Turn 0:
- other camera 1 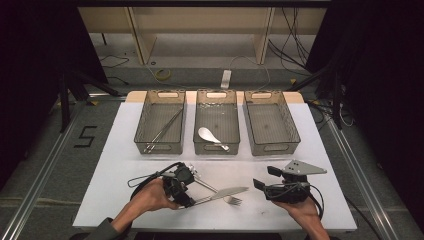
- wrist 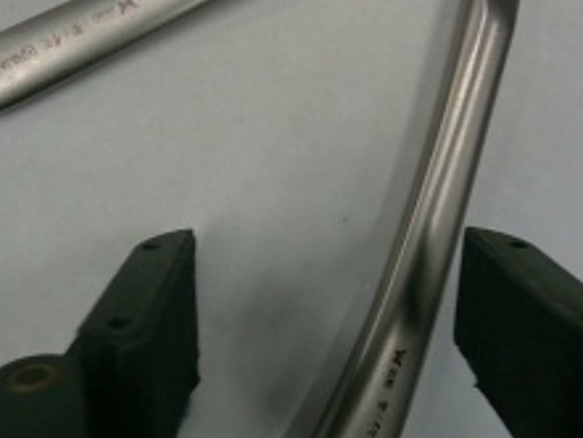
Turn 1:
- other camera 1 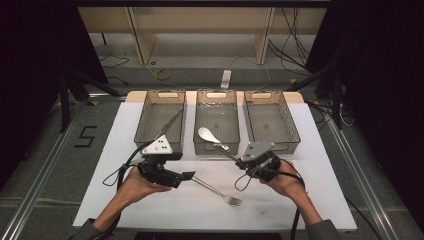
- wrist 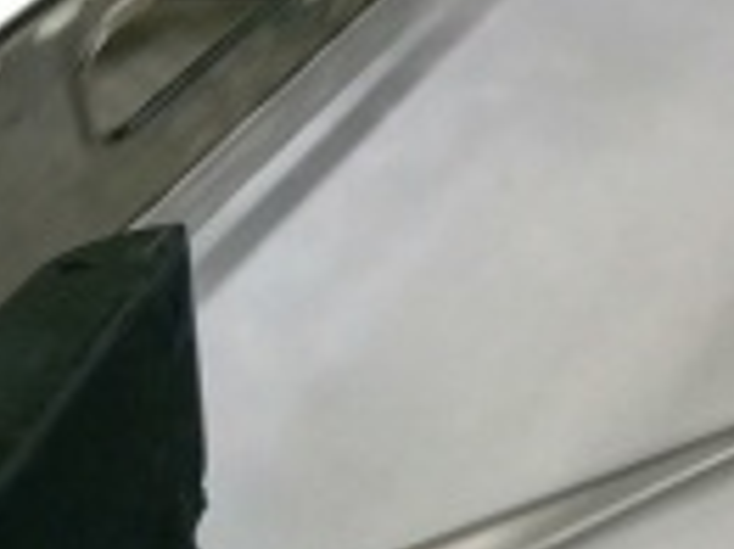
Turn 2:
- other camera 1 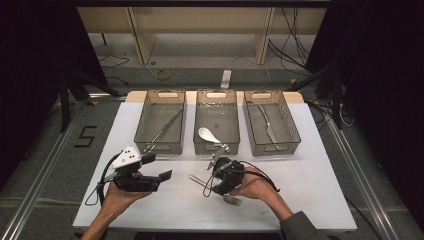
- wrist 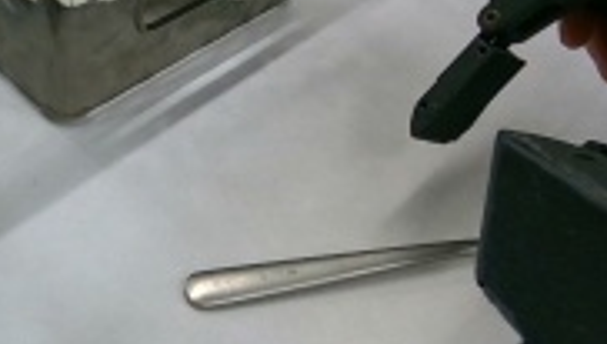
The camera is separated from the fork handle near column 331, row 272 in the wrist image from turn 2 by 25.7 centimetres.
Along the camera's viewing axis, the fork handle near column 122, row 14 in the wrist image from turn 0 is 11.0 centimetres out.
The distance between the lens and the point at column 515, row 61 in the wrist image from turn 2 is 26.2 centimetres.
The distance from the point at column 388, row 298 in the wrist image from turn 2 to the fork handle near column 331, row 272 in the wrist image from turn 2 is 2.1 centimetres.
